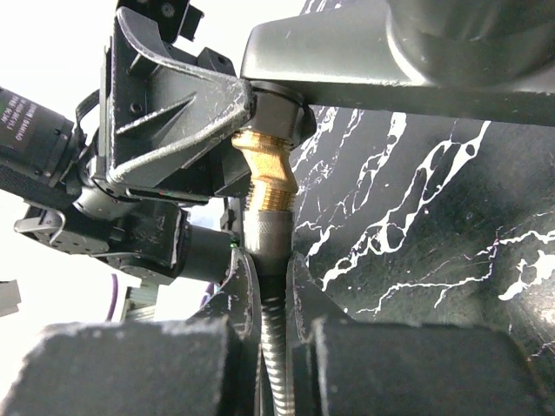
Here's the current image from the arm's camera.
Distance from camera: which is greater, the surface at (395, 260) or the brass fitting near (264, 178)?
The surface at (395, 260) is more distant.
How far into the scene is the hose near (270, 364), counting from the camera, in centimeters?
Maybe 13.4 cm.
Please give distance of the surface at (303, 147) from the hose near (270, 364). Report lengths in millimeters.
About 244 mm.
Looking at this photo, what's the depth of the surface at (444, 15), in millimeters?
Somewhere near 74 mm.
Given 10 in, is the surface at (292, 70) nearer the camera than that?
Yep.
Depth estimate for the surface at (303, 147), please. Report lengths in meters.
0.343 m or so.
